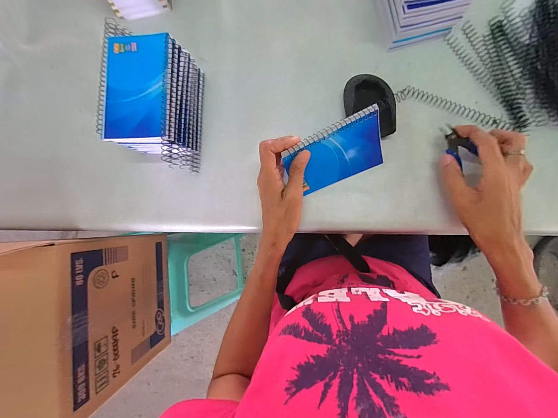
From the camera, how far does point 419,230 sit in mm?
349

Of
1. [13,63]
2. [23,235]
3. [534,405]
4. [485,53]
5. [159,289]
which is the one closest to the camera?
[534,405]

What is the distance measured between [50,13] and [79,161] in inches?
9.73

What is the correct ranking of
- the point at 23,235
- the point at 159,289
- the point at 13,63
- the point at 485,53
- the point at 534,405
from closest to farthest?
the point at 534,405 < the point at 485,53 < the point at 13,63 < the point at 159,289 < the point at 23,235

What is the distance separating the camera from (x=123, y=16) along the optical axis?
40.3cm

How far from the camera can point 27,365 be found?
348 millimetres

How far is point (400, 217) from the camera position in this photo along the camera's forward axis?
353 mm

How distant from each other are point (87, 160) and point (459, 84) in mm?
572

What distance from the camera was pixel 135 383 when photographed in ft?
3.603

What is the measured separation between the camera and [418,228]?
350 millimetres

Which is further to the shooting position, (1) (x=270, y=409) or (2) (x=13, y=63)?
(2) (x=13, y=63)

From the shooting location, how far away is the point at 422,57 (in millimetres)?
358

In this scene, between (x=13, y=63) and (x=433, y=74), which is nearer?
(x=433, y=74)

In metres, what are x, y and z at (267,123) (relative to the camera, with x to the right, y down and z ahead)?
(-0.017, -0.129, 0.381)

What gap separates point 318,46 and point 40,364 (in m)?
0.599

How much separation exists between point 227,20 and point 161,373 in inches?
52.06

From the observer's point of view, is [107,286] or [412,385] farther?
[107,286]

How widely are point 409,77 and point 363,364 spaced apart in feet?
1.211

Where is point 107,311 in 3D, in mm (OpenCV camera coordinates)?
(-296, 178, 439)

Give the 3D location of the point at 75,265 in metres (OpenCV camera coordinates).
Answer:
(-0.307, 0.085, 0.383)

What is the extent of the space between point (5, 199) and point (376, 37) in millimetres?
631

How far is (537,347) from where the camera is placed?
27.4cm

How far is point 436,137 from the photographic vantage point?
353mm
